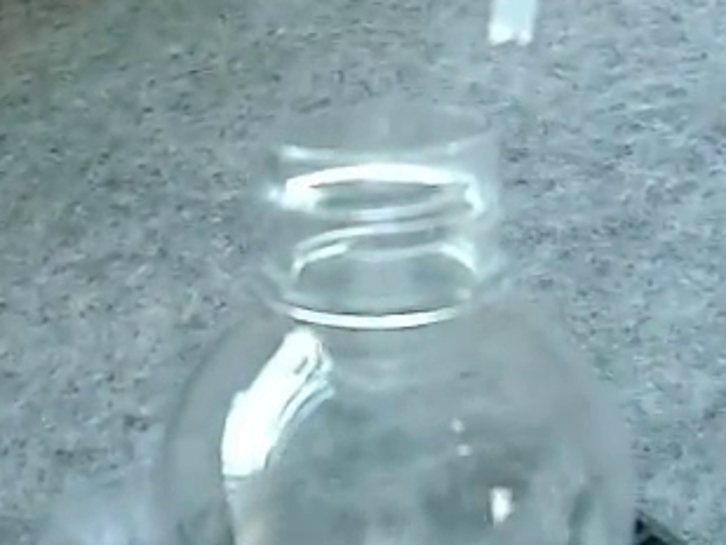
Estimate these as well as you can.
Of pixel (682, 294) and pixel (506, 113), the lower depth value goes to pixel (682, 294).
The range from the camera to pixel (254, 163) is 0.32 meters.
The camera depth at pixel (57, 442) is 0.25 meters.
From pixel (57, 442) to pixel (290, 135) it is 0.12 meters.
Ranking pixel (5, 24) and pixel (290, 135) by depth, the farther comes out as pixel (5, 24).
